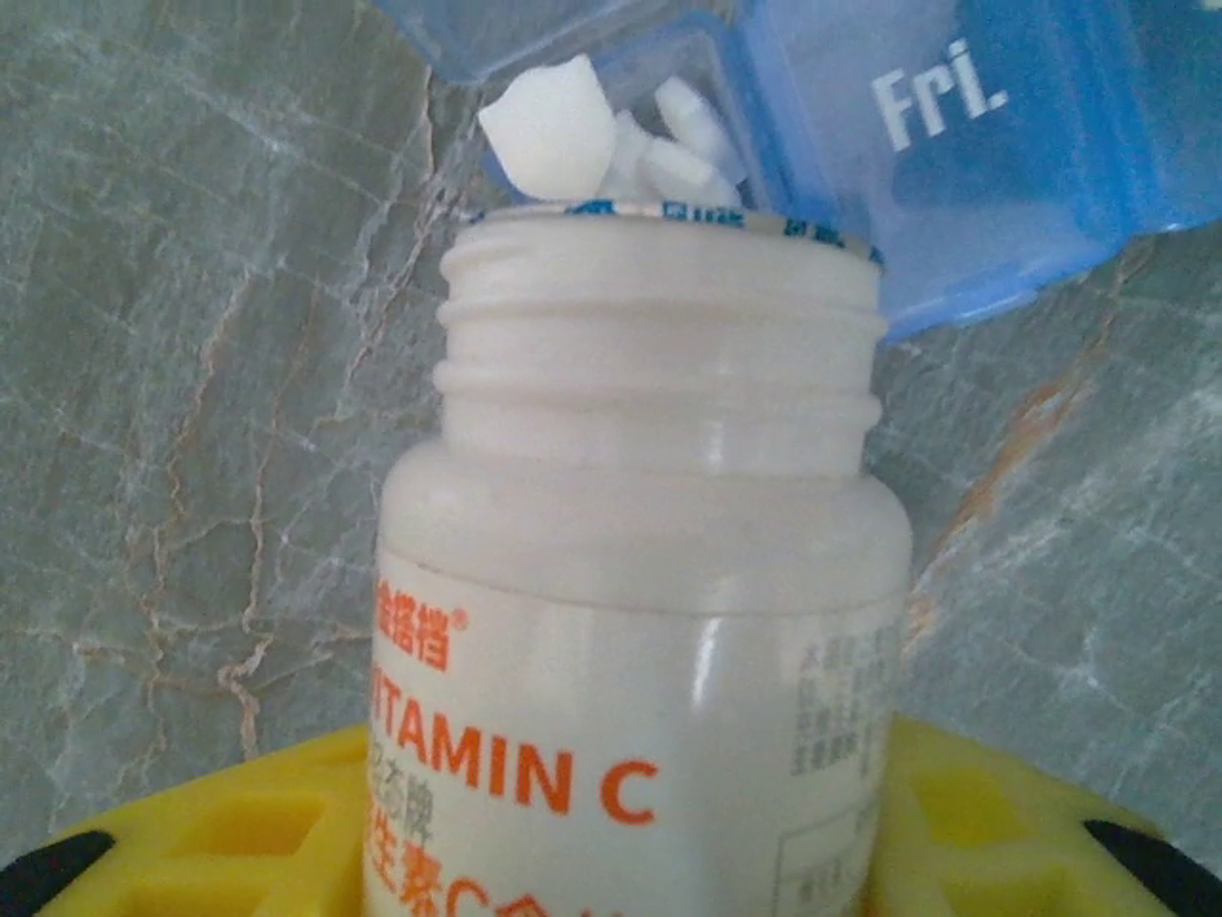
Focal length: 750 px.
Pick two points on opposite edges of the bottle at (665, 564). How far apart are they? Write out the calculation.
True size: about 4.0 cm
Edges: (379, 555), (908, 573)
Apparent size = sqrt((908 - 379)^2 + (573 - 555)^2) = 529 px
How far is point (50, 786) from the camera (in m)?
0.140
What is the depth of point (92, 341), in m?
0.117
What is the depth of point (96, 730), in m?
0.136
